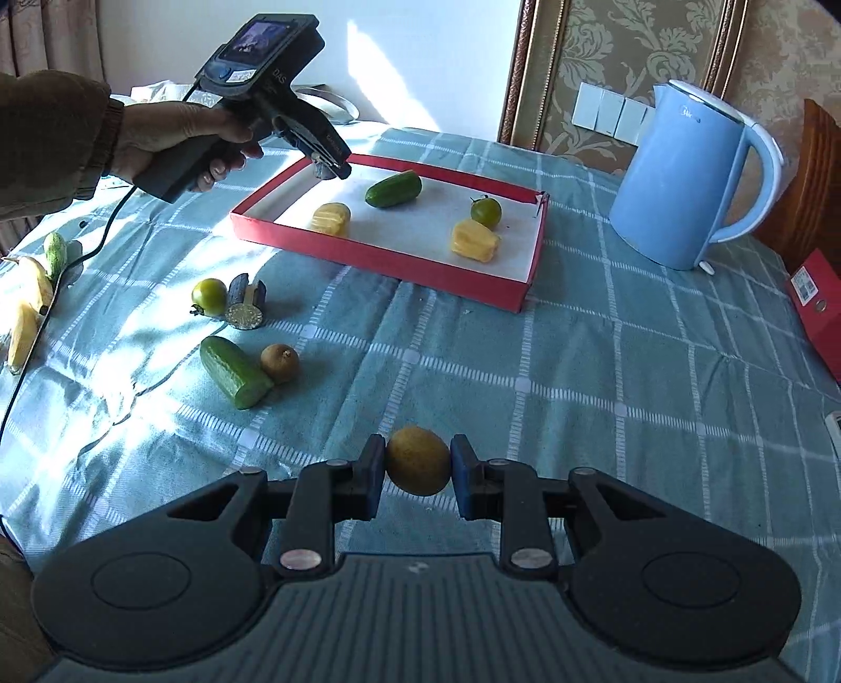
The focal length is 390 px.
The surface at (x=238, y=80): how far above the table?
18.8 centimeters

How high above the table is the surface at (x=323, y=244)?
2.1 centimeters

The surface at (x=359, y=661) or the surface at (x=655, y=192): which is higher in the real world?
The surface at (x=359, y=661)

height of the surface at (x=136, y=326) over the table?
0.0 centimeters

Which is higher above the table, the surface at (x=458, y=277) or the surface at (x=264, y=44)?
The surface at (x=264, y=44)

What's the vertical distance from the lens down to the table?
24.5 centimeters

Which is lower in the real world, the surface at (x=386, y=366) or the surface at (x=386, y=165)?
The surface at (x=386, y=366)

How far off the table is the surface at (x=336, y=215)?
2.9 centimeters

